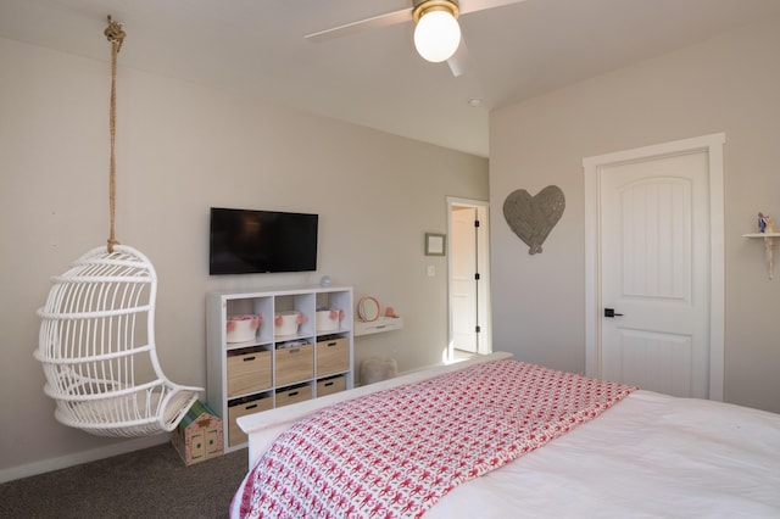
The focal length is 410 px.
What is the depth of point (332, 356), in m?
3.285
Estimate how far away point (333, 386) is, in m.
3.316
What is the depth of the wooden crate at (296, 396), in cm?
311.1
